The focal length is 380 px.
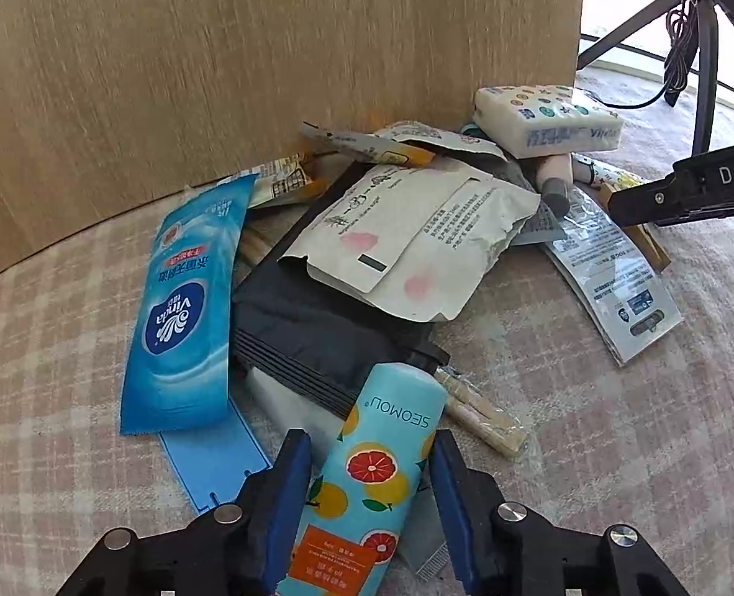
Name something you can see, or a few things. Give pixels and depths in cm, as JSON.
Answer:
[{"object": "blue pack", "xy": [179, 316], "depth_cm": 13.9}, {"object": "grey sachet", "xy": [421, 540], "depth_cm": 10.5}, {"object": "black pouch", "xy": [315, 329], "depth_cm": 13.1}, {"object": "tube", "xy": [362, 503], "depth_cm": 9.6}]

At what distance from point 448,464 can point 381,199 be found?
0.096m

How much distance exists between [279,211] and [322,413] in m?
0.107

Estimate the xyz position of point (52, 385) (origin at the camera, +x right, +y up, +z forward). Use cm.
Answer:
(-16.0, -3.9, 14.1)

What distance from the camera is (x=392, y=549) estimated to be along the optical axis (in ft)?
0.310

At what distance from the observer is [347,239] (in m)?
0.130

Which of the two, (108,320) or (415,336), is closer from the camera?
(415,336)

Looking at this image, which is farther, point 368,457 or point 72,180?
point 72,180

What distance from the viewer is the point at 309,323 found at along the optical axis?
0.132m

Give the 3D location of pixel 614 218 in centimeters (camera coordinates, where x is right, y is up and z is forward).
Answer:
(12.5, 4.4, 16.3)

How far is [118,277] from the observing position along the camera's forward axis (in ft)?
0.564

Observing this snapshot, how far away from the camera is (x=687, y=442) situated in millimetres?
116

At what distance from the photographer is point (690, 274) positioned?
0.162m

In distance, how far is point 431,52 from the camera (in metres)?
0.172

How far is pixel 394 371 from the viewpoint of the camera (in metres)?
0.107

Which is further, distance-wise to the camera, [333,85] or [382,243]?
[333,85]

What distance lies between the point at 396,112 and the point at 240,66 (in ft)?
0.288

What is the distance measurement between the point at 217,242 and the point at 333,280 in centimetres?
6.0
